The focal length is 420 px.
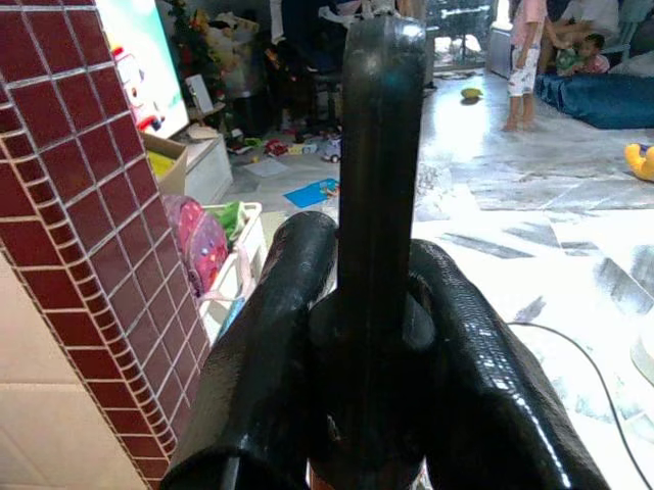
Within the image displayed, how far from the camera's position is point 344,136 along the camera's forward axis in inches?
2.40

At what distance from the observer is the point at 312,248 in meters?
0.08

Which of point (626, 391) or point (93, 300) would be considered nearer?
point (93, 300)

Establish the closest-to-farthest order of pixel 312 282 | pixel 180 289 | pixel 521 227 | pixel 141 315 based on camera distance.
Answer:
1. pixel 312 282
2. pixel 141 315
3. pixel 180 289
4. pixel 521 227

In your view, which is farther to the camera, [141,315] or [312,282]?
[141,315]

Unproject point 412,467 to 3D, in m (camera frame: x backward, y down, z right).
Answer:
(-0.070, 0.037, 0.014)

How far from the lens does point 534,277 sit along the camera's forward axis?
1.29 metres

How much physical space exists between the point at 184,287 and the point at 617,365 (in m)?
1.01

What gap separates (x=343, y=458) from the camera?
0.219ft

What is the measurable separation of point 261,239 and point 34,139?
0.76 metres

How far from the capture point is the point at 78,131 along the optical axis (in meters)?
0.38

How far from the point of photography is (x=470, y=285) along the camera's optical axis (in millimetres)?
72

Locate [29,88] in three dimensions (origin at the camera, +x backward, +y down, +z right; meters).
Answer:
(-0.323, -0.124, -0.234)

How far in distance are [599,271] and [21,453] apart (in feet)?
4.78

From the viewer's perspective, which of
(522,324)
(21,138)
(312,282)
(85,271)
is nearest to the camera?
(312,282)

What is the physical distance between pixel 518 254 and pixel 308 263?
147.0cm

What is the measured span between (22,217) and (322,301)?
380 millimetres

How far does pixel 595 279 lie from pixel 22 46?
141.5 centimetres

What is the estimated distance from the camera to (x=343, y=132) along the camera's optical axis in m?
0.06

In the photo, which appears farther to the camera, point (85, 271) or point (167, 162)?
point (167, 162)

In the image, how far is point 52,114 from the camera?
0.35 m

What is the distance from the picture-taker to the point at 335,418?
64mm

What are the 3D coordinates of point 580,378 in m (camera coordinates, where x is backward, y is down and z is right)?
(-0.981, 0.310, 0.595)
